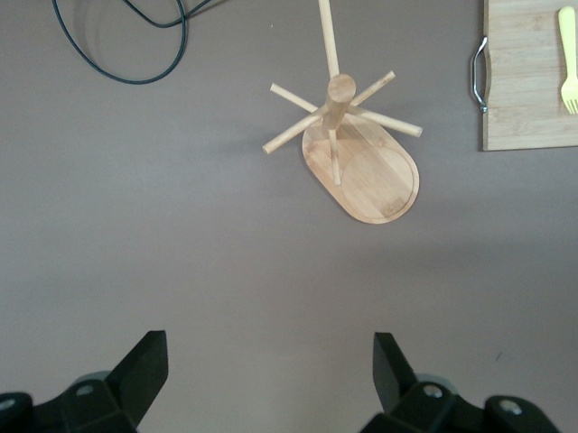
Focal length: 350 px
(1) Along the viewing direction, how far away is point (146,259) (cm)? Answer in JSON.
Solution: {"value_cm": 62.8}
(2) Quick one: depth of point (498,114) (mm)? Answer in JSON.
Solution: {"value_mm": 550}
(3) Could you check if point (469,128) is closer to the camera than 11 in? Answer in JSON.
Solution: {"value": false}
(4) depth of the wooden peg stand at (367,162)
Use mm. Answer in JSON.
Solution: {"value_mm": 577}
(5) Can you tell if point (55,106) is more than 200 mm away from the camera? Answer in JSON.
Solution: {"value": true}
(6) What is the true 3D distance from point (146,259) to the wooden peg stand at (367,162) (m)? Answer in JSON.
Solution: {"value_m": 0.422}
